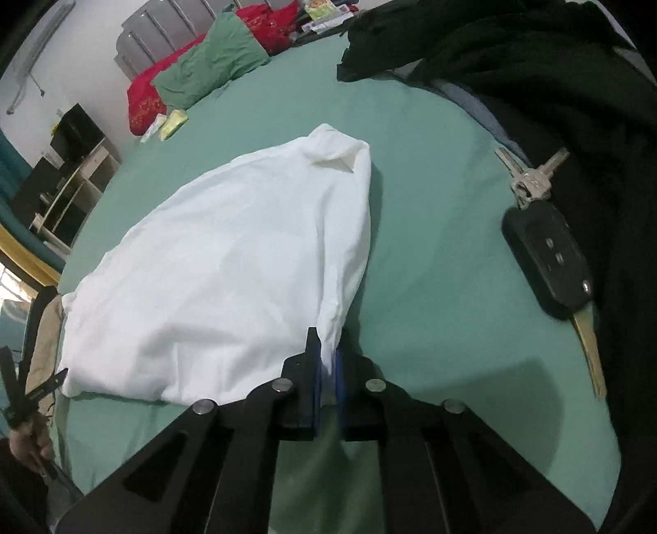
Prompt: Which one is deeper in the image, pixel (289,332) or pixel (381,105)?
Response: pixel (381,105)

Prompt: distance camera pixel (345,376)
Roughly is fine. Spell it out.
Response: nine centimetres

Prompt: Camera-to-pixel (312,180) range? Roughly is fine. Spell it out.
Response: eighteen centimetres

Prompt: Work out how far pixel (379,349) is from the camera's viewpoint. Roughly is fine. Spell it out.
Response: eleven centimetres

